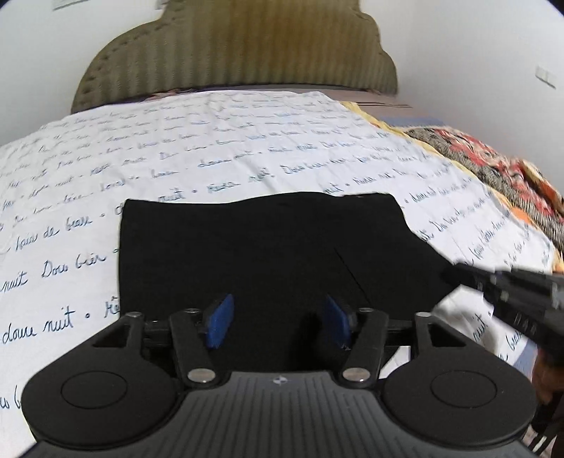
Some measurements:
[request] Depth estimate for the black pants located at <267, 246>, please. Report lengths in m. Number only. If it isn't there, say unknown.
[reply] 0.250
[request] What's the depth to the surface at <188, 270>? Report lengths in m. Number only.
[reply] 0.214
